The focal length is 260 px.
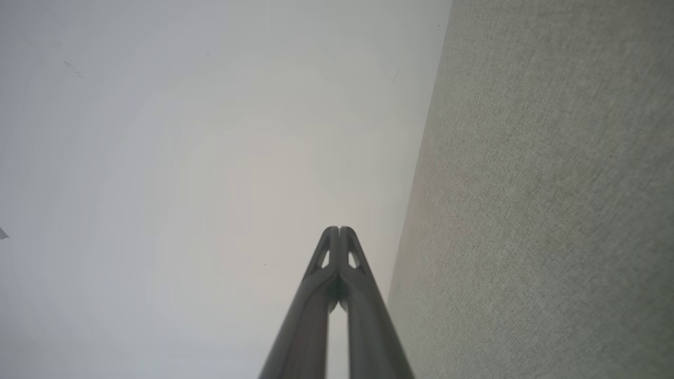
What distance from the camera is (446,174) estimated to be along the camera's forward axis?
11.00 inches

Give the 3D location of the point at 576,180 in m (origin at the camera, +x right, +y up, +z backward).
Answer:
(0.122, 0.004, -0.129)

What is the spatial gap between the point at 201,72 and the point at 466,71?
1.259ft

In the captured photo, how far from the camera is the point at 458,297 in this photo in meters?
0.250

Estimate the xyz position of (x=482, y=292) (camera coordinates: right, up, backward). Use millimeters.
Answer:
(120, -86, -211)

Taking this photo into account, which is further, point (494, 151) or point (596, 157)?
point (494, 151)

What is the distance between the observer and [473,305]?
0.224 meters

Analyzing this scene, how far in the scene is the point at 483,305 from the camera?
21.0 centimetres

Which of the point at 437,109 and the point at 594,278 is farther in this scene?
the point at 437,109

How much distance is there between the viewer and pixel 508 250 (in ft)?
0.591

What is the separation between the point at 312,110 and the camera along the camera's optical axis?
0.448 meters

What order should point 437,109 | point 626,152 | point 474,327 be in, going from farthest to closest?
point 437,109, point 474,327, point 626,152

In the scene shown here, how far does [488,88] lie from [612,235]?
0.137 meters

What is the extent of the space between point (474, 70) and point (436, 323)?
0.275 meters

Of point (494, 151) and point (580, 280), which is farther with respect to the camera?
point (494, 151)

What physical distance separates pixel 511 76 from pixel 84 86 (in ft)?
1.868

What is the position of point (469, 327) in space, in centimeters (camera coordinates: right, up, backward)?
(12.0, -12.5, -23.1)

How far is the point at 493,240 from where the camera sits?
0.643 ft

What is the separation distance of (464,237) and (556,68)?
0.491 feet

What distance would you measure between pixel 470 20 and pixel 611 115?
17.9cm

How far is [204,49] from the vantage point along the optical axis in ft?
1.304

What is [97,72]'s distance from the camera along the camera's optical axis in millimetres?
387

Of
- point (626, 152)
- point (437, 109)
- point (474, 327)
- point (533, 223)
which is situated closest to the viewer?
point (626, 152)
